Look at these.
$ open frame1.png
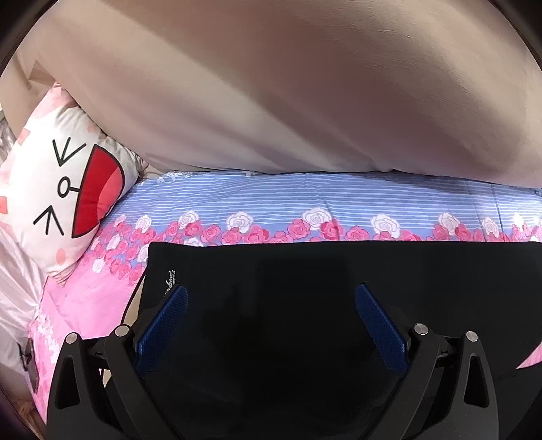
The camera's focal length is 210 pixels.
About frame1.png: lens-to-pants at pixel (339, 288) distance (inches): 7
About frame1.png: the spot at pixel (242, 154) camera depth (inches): 11
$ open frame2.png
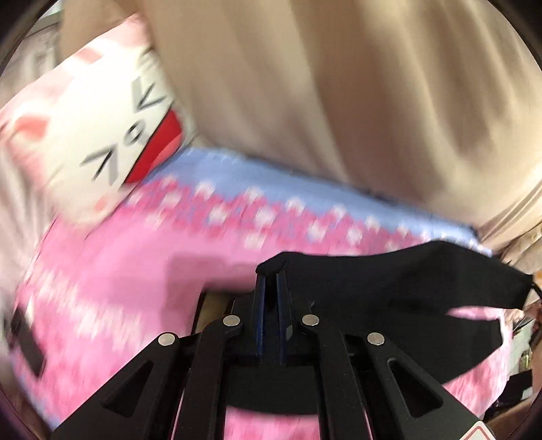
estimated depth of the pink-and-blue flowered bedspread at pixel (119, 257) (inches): 11
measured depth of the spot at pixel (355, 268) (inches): 8
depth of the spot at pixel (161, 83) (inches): 11
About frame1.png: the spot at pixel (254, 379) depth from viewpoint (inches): 6
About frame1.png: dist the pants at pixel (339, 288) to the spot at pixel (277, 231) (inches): 4
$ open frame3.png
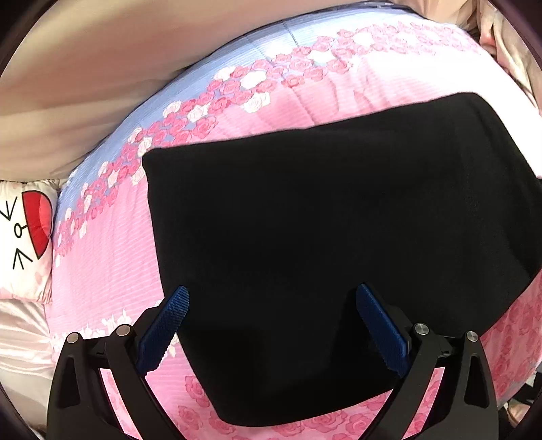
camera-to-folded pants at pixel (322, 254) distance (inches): 5
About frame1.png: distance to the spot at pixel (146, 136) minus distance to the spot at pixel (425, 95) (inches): 7
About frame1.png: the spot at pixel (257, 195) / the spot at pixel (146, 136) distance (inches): 9
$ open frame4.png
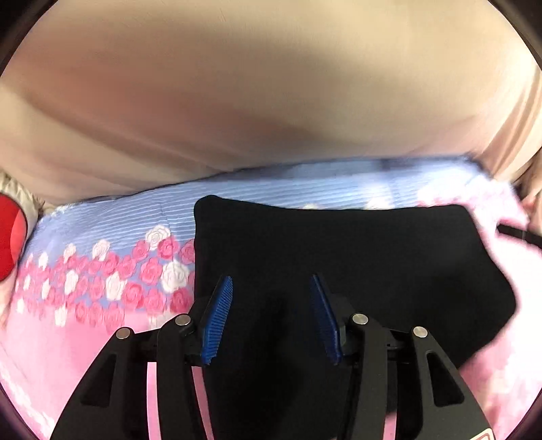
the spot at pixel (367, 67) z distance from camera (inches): 4
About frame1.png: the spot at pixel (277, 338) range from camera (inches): 7
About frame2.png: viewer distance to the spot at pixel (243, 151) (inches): 18
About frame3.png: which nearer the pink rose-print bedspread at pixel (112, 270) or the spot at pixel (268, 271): spot at pixel (268, 271)
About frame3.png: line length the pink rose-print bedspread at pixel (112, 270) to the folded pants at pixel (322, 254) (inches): 11
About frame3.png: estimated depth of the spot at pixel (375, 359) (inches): 4
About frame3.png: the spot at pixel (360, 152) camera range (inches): 5
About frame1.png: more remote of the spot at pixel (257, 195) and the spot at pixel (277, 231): spot at pixel (257, 195)
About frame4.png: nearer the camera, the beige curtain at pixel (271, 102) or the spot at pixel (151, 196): beige curtain at pixel (271, 102)
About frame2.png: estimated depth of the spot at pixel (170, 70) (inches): 11
